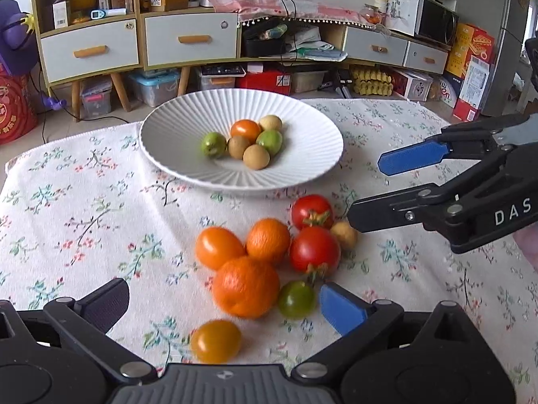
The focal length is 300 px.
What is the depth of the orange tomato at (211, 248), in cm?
22.0
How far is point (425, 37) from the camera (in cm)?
119.2
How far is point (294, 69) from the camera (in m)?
1.222
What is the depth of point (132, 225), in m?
0.252
